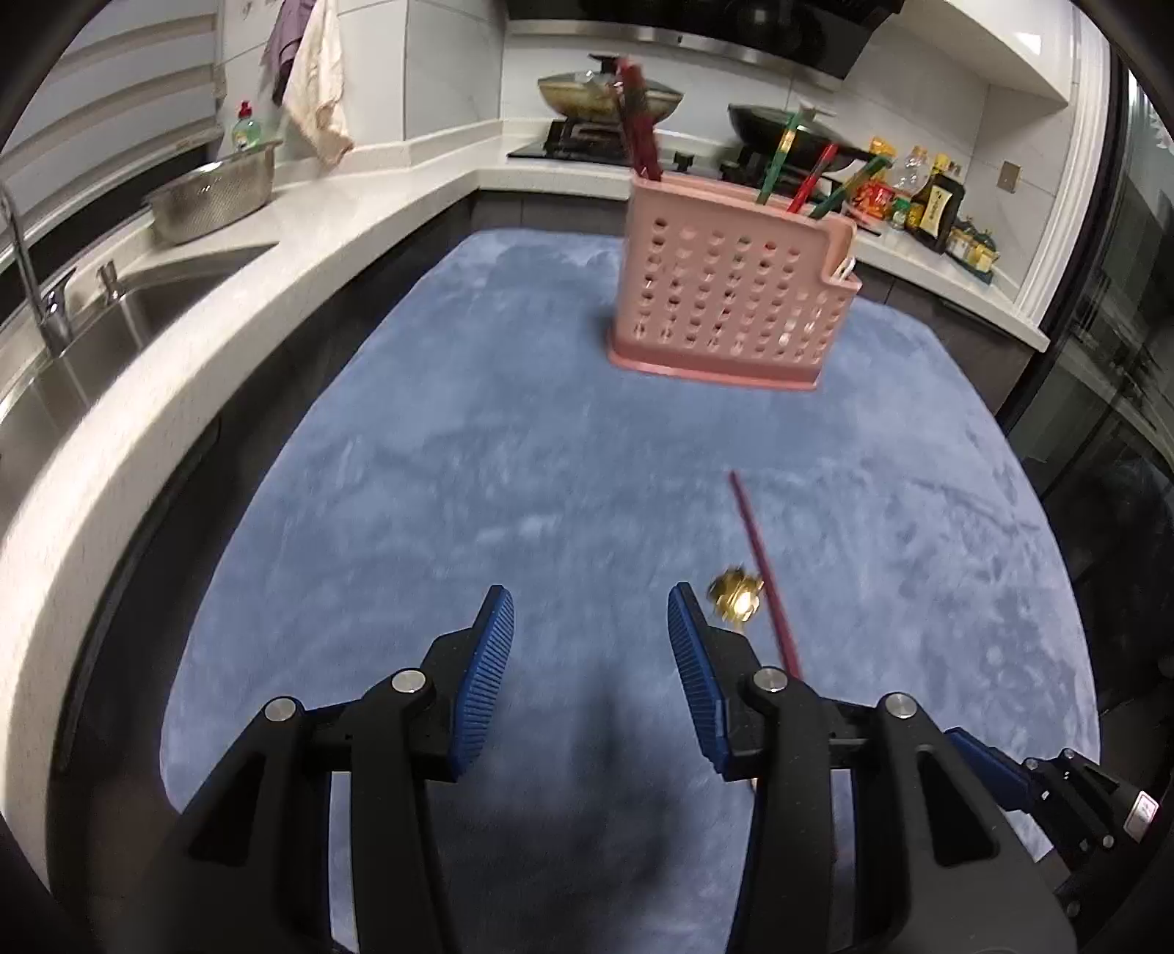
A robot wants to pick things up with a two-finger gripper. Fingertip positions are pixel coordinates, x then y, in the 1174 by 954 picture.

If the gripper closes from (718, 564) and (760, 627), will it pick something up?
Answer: Yes

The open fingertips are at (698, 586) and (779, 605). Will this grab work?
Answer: No

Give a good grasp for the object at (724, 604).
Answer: [[732, 558], [747, 638]]

